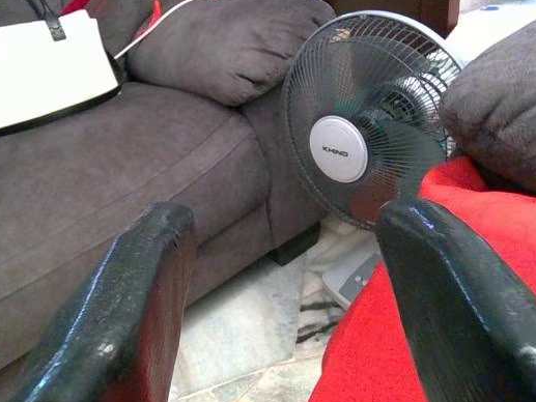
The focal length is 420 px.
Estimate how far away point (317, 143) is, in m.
0.614
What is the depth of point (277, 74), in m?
0.702
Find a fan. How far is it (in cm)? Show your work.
Position in the image: (365, 84)
Opposite edges: (302, 172), (443, 42)
Apparent size = sqrt((443 - 302)^2 + (172 - 42)^2) = 192 px
Actual size ≈ 28.7 cm
Distance from the camera = focal length * actual size / apparent size = 420 * 28.7 / 192 = 62.8 cm
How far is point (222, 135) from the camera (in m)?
0.722
